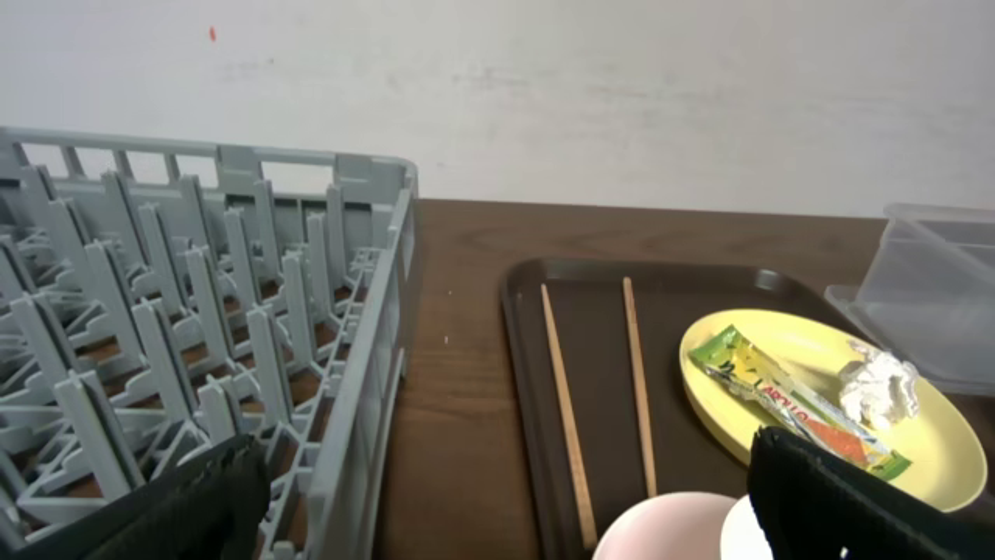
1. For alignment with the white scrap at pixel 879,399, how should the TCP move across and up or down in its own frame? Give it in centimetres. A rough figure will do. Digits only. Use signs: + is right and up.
25, -14
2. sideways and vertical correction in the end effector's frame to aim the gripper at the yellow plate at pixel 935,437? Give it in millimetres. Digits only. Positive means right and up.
285, -164
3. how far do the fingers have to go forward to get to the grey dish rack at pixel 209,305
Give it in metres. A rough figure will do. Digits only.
0.19
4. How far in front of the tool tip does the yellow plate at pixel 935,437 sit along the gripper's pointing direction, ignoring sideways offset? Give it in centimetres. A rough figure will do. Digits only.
18
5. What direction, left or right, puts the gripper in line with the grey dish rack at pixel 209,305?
left
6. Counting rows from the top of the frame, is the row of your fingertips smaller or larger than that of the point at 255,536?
smaller
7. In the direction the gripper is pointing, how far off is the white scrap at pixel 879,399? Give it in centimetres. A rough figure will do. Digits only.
19
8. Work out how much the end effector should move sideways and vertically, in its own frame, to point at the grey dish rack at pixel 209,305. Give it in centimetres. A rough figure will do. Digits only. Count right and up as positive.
-17, -7
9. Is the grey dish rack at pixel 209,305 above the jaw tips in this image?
yes
